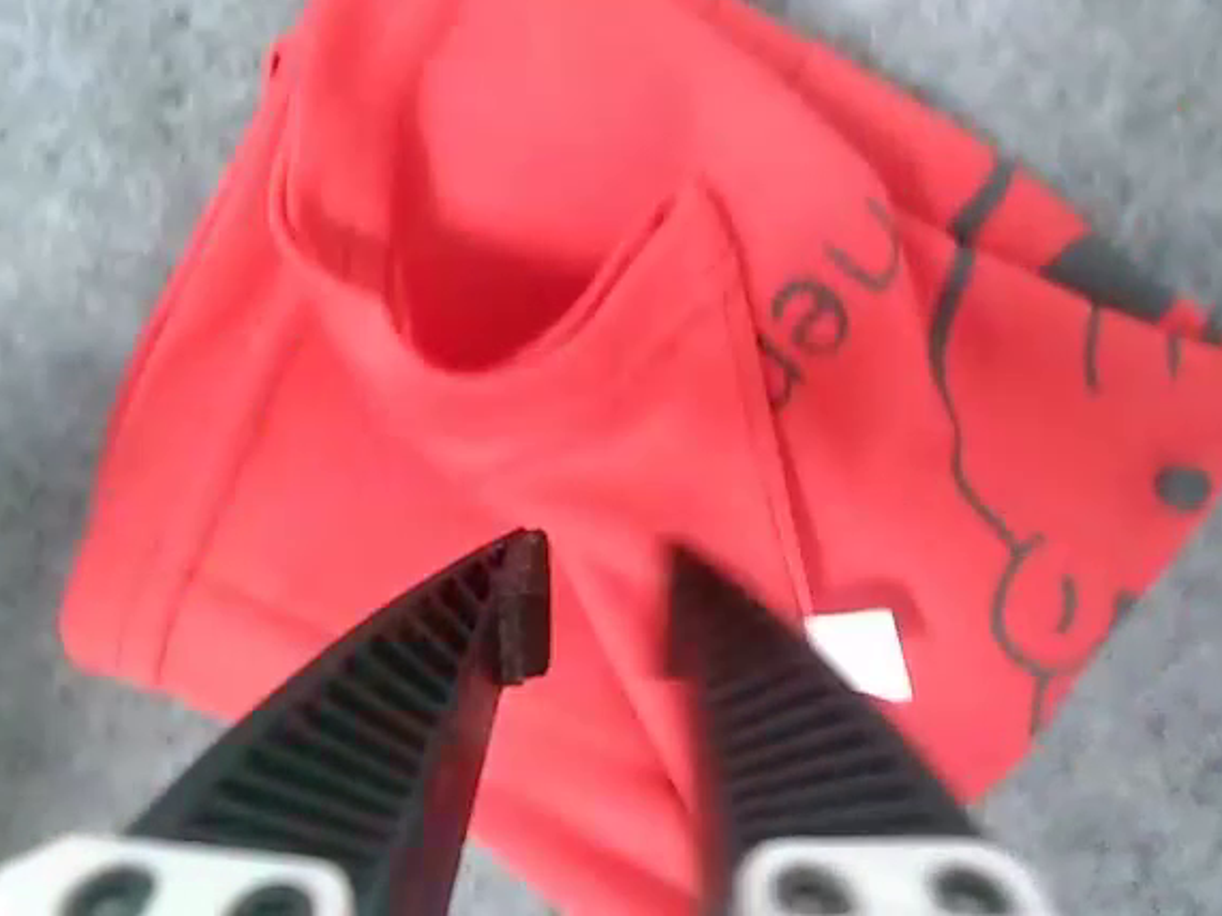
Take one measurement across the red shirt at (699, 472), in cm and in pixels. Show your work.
Physical size ≈ 18.1 cm
Endpoints: (202, 216), (1081, 669)
Apparent size = √((1081 − 202)² + (669 − 216)²) = 989 px
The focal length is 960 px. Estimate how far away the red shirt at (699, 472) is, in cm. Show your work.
Depth = focal length × physical size ÷ apparent size = 960 × 18.1 ÷ 989 = 17.6 cm
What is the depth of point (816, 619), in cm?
17.0
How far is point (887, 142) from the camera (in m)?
0.164
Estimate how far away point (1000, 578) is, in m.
0.178
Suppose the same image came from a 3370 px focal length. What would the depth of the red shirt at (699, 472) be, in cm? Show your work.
Depth = focal length × physical size ÷ apparent size = 3370 × 18.1 ÷ 989 = 61.7 cm
